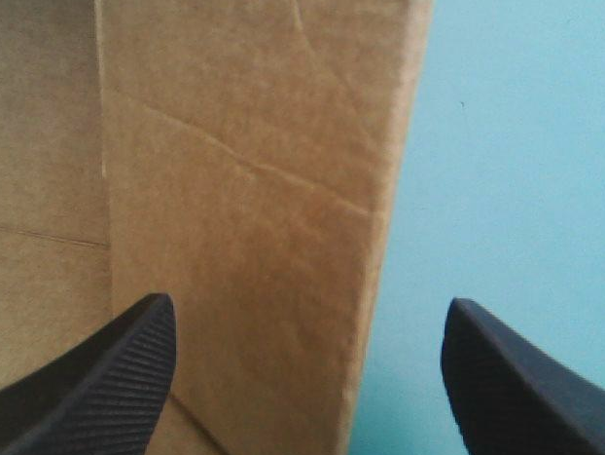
The teal-green worktop at (519, 138) appears at a camera distance of twenty-four centimetres.
Between the surface at (558, 410) and the surface at (163, 332), the nearer to the camera turns out to be the surface at (558, 410).
Looking through the camera, the surface at (491, 209) is about twenty-three centimetres away.
A string stretched from the surface at (519, 212) to the teal-green worktop at (519, 138) would measure four centimetres.
Between the surface at (126, 406) and the surface at (519, 212), the one that comes first in depth is the surface at (126, 406).
In this image, the depth of the surface at (380, 309) is roughly twenty-one centimetres.
The surface at (64, 197) appears at a camera distance of twenty-four centimetres.
The straight-line distance between the surface at (64, 197) and the surface at (491, 209) is twenty-one centimetres.
